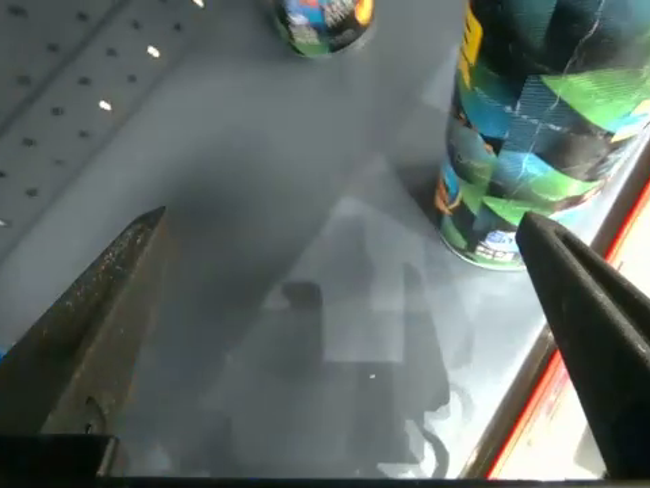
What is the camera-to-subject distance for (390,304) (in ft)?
0.737

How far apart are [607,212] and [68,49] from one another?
0.304 metres

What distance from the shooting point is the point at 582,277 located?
0.099 m

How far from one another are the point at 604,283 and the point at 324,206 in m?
0.164

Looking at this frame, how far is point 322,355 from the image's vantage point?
220 millimetres

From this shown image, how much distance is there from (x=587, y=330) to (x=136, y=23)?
288 millimetres

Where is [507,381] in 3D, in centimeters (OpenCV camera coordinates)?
(8.4, 6.4, 20.5)

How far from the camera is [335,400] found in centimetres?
21.2

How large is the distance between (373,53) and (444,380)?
201 mm

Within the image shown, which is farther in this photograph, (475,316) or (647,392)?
(475,316)

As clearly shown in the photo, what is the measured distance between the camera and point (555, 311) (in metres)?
0.108

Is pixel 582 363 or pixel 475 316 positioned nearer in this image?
pixel 582 363

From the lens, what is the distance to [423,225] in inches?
9.34

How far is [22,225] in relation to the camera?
10.52 inches

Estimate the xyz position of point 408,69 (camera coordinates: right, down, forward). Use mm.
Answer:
(51, -107, 275)

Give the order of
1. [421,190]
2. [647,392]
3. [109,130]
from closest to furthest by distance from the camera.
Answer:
[647,392], [421,190], [109,130]

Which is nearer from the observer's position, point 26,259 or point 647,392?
point 647,392

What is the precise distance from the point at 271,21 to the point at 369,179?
14.3cm

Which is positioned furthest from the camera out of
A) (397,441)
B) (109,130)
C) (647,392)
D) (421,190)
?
(109,130)

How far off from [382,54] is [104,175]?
19.3 cm

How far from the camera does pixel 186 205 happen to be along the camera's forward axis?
26.1cm

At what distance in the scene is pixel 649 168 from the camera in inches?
9.46

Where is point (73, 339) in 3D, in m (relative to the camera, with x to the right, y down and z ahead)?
(-0.046, 0.018, 0.079)
